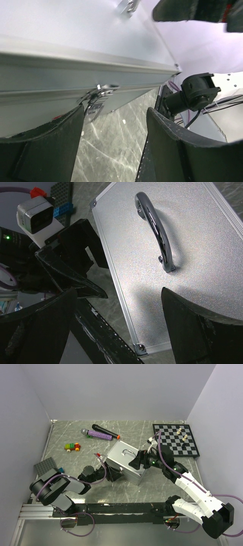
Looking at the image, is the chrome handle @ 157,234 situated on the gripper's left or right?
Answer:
Right
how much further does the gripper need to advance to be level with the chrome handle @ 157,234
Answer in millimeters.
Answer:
37 millimeters
